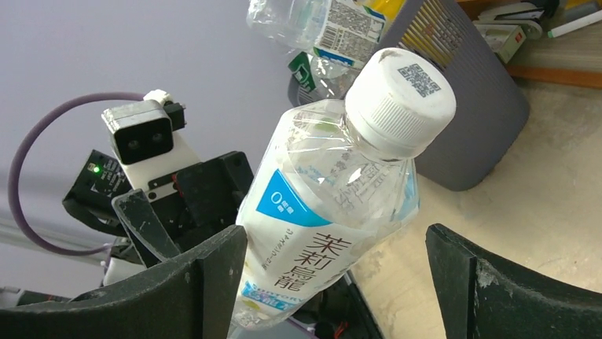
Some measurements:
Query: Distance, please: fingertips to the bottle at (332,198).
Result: 4.4 centimeters
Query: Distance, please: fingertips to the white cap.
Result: 7.5 centimeters
